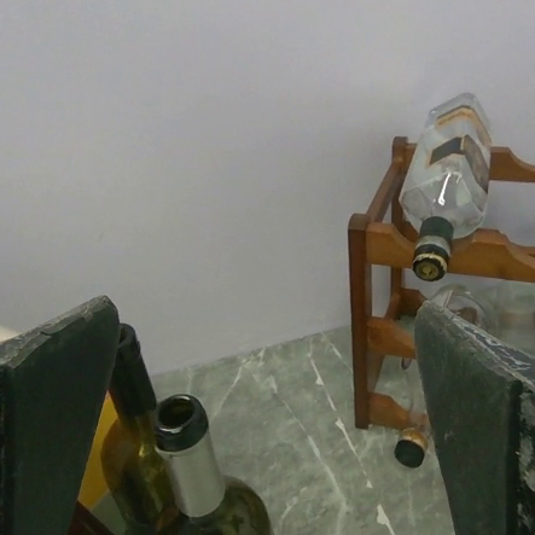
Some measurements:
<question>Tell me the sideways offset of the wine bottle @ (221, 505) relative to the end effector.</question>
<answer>Left by 3 cm</answer>
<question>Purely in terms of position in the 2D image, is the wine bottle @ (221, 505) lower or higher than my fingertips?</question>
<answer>Lower</answer>
